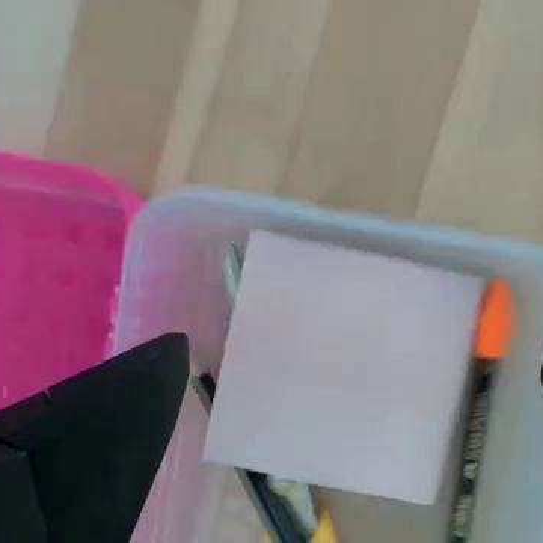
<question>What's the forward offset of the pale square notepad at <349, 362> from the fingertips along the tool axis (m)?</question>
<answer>Around 0.041m.</answer>
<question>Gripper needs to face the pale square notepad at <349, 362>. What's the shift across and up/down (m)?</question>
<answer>0.002m left and 0.024m down.</answer>
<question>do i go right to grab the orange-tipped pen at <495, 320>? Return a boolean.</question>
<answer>True</answer>
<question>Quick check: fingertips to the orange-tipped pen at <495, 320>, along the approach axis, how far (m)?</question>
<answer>Around 0.042m.</answer>
